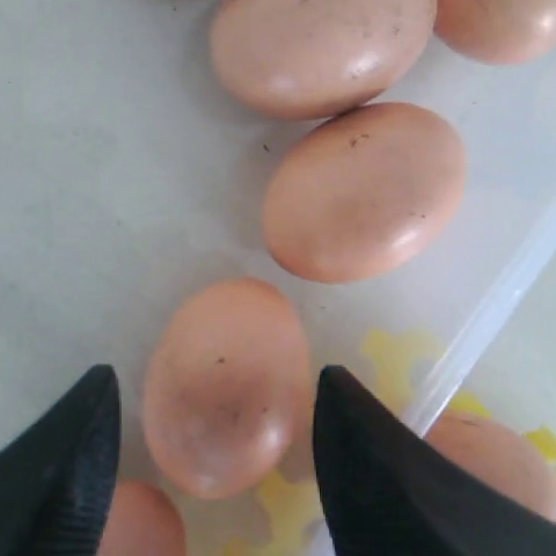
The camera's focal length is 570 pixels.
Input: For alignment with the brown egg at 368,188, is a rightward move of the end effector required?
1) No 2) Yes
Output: 2)
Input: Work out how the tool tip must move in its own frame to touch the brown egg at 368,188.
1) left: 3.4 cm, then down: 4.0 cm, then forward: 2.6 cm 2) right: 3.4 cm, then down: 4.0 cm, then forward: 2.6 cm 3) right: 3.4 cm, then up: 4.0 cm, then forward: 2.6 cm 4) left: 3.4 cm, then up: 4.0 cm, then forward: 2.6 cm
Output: 3)
